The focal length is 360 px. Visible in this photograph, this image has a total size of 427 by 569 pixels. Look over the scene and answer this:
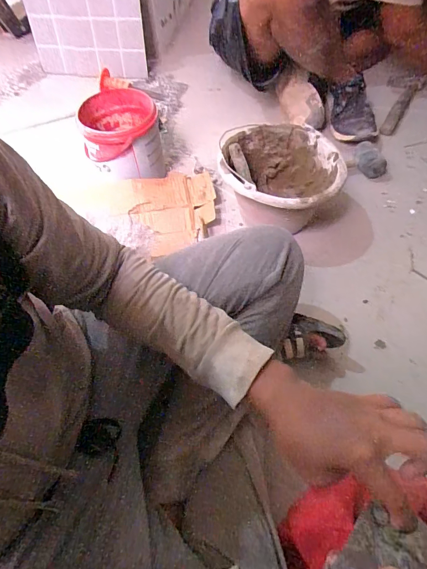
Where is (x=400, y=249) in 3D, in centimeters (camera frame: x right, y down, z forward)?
(42.9, -8.1, 82.5)

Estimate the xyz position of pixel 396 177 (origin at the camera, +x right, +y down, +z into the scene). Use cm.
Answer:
(47.8, -27.9, 93.7)

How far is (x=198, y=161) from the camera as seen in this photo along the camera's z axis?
0.987 meters

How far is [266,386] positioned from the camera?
0.349 m

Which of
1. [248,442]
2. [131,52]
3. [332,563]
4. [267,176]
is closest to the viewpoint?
[332,563]

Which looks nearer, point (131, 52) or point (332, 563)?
point (332, 563)

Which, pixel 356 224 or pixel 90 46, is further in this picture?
pixel 90 46

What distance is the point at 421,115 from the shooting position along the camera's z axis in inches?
42.23

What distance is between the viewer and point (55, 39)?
1124 millimetres

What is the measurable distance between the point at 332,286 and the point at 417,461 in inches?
18.91

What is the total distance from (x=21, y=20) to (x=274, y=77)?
37.08 inches

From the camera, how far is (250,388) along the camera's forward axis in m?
0.350

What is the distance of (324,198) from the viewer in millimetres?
679

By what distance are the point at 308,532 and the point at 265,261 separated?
0.366m

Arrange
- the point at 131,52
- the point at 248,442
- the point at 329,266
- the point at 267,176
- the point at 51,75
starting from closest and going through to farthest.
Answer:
the point at 248,442 < the point at 329,266 < the point at 267,176 < the point at 131,52 < the point at 51,75

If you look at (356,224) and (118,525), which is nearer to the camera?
(118,525)

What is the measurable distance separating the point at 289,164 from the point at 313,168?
0.062 m

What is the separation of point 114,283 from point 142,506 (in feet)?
0.900

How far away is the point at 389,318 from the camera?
72.5 cm

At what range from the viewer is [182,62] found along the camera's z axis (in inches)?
48.43

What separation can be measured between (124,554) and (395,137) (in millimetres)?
1139

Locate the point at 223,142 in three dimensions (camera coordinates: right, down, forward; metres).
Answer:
(0.022, -0.301, 0.759)

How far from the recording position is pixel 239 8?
0.881 meters
